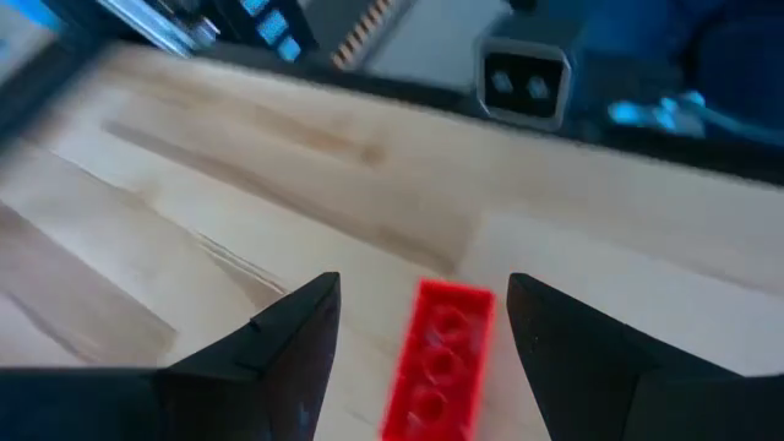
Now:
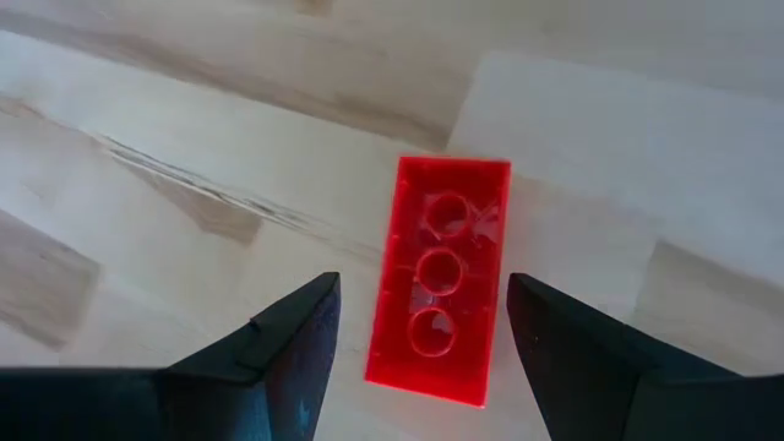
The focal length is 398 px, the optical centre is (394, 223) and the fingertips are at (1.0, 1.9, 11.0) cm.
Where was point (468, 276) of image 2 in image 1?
[461, 368]
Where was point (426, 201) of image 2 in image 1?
[436, 313]
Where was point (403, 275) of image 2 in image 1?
[414, 365]
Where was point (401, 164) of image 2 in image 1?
[420, 284]
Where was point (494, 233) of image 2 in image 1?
[481, 340]
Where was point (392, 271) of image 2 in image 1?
[406, 361]
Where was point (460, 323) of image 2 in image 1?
[453, 403]
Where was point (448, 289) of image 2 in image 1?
[447, 380]
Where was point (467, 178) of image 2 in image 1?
[465, 300]
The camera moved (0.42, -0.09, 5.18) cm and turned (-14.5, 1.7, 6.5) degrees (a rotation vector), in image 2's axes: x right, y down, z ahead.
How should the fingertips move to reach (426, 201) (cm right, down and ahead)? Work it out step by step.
Match in image 1: (436, 313)
Lens distortion: small
Without the rotation = (436, 313) rotated by (14.5, -1.7, -6.5) degrees = (427, 206)
Shift in y = 206 − 201 = 5 px, too small to triangulate
Depth ≈ 11.0 cm
Right of the camera = (x − centre x) × depth ÷ focal length = (426 − 394) × 11.0 ÷ 398 = 0.9 cm
Down from the camera = (y − centre y) × depth ÷ focal length = (201 − 223) × 11.0 ÷ 398 = -0.6 cm
From the fingertips = (right, down, depth) − fingertips = (0.9, -0.6, 11.0) − (1.0, 1.9, 11.0) = (-0.1, -2.5, 0.0) cm
Between the fingers? no
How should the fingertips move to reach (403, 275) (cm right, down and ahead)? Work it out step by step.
Match in image 1: (414, 365)
Lens distortion: small
Without the rotation = (414, 365) rotated by (14.5, -1.7, -6.5) degrees = (411, 257)
Shift in y = 257 − 275 = -18 px
Pixels from centre = 257 − 223 = 34 px
Depth = (focal length × move down − pixels from centre × move ahead) ÷ shift = (398 × (-0.09) − 34 × 5.18) ÷ (-18) = (-35.82 − 176.12) ÷ (-18) = -211.94 ÷ (-18) = 11.8 cm
Right of the camera = (x − centre x) × depth ÷ focal length = (403 − 394) × 11.8 ÷ 398 = 0.3 cm
Down from the camera = (y − centre y) × depth ÷ focal length = (275 − 223) × 11.8 ÷ 398 = 1.5 cm
From the fingertips = (right, down, depth) − fingertips = (0.3, 1.5, 11.8) − (1.0, 1.9, 11.0) = (-0.7, -0.4, 0.8) cm
Between the fingers? maybe
